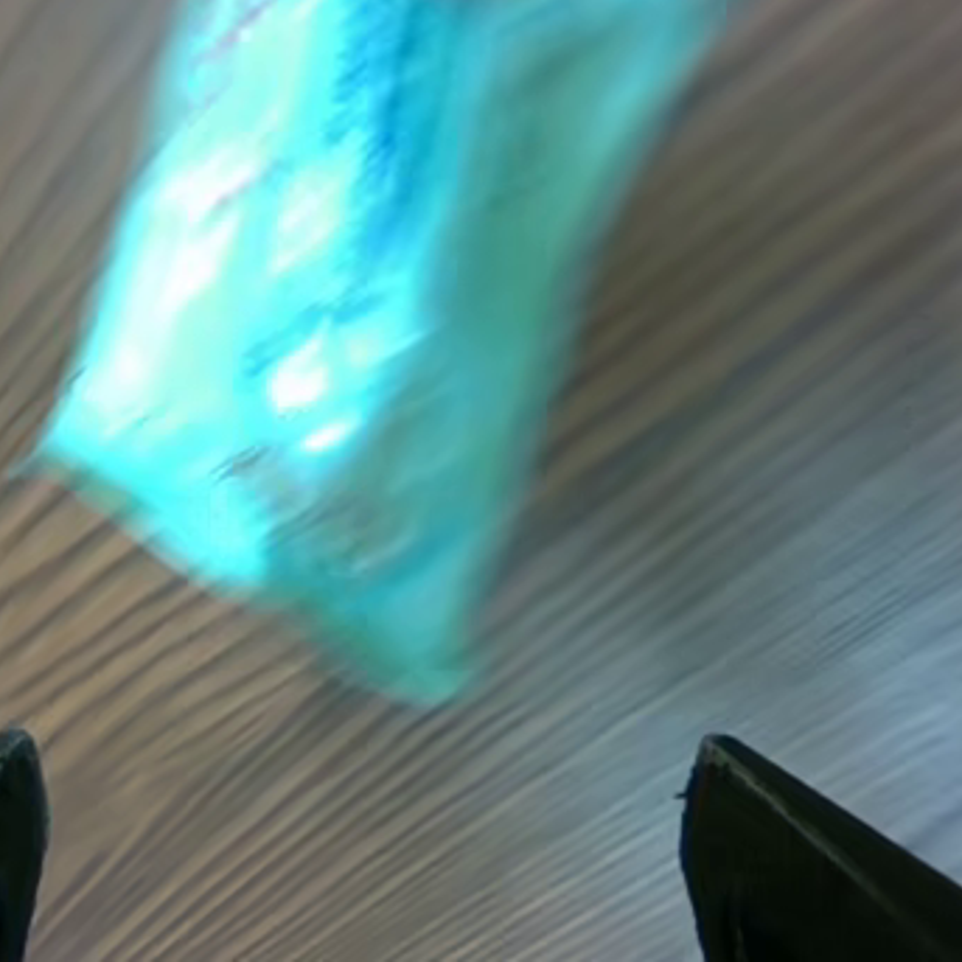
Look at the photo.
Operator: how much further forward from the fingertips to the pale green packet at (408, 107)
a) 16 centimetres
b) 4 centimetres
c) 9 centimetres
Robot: c
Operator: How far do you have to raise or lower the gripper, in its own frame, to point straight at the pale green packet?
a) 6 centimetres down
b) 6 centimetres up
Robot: b
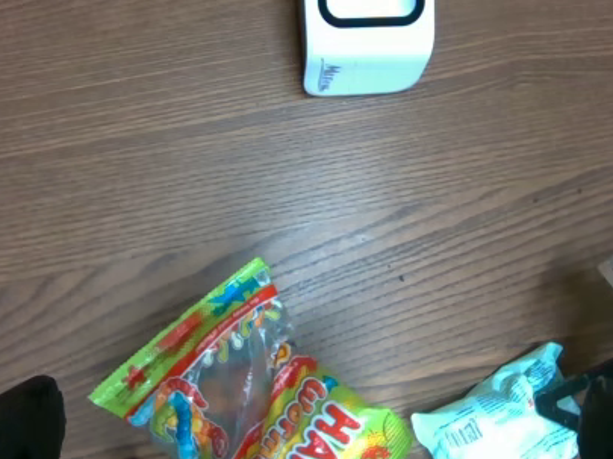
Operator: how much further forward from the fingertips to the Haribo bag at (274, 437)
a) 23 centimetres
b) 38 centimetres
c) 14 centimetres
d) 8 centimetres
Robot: c
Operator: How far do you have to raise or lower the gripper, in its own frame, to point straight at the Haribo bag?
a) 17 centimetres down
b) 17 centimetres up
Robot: a
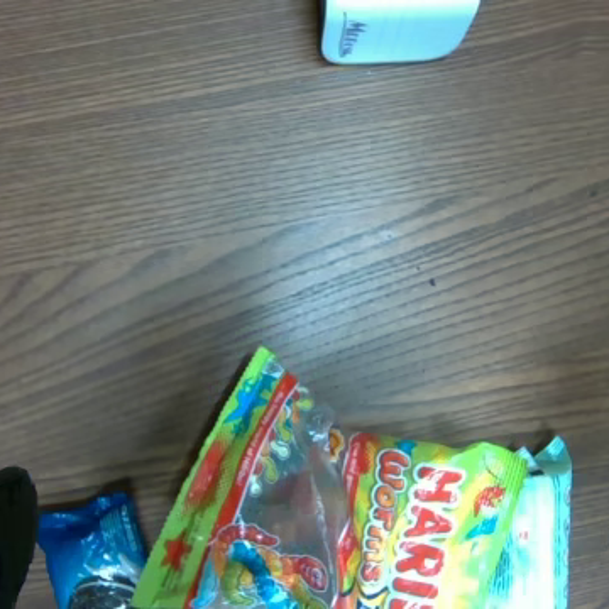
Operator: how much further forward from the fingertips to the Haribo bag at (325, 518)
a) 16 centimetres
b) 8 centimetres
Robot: a
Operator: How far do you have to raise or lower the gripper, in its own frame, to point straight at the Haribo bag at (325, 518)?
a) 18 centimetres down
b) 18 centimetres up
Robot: a
